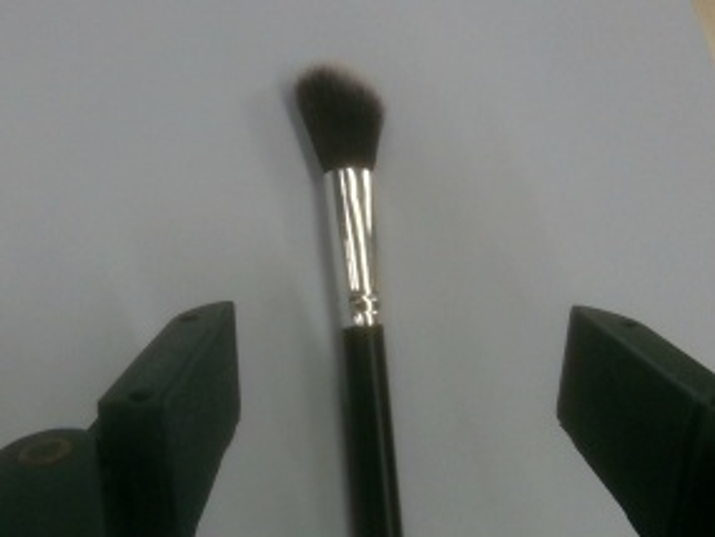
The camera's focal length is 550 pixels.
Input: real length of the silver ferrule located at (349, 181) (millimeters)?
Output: 47mm
